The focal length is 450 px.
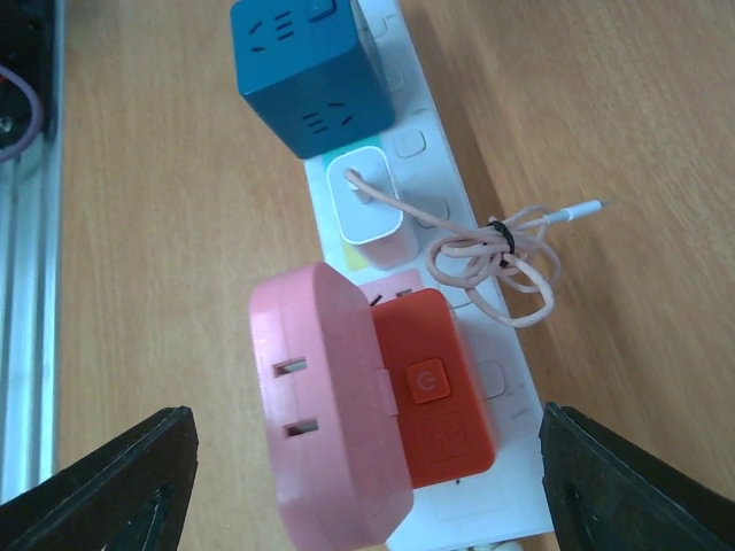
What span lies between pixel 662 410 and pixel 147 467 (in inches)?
8.27

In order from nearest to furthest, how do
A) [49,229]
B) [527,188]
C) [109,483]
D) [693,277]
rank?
[109,483] → [693,277] → [527,188] → [49,229]

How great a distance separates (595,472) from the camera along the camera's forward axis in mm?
72

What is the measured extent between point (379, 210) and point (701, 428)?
6.56 inches

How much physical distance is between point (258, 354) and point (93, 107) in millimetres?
357

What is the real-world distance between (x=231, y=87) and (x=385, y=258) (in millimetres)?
205

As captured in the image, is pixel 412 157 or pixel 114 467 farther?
pixel 412 157

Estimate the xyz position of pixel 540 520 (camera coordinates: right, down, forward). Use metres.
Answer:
(0.069, 0.097, 0.175)

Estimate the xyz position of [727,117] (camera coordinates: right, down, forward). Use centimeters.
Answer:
(18.2, -7.8, 22.4)

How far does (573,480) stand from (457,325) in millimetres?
75

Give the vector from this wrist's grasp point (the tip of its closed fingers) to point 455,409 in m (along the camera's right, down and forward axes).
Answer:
(0.027, 0.008, 0.043)

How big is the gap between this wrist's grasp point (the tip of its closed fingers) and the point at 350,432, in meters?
0.008

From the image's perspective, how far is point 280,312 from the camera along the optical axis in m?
0.108

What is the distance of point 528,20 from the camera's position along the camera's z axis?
0.891 feet

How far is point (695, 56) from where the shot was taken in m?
0.237

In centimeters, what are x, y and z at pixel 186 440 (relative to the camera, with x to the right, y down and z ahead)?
(-3.6, 3.4, 9.1)

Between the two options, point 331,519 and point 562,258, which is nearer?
point 331,519

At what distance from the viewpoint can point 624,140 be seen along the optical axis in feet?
0.772

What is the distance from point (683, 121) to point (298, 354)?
240 mm

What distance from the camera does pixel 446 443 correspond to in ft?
0.450

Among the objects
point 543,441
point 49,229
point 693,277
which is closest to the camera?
point 543,441

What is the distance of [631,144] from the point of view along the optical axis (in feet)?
0.767

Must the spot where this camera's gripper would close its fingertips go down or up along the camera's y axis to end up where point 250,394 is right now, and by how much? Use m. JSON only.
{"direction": "down", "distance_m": 0.035}

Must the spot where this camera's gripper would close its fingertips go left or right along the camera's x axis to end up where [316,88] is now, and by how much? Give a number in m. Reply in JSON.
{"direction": "left", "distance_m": 0.022}

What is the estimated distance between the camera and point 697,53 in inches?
9.34

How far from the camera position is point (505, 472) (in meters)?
0.184

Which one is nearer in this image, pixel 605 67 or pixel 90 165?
pixel 605 67
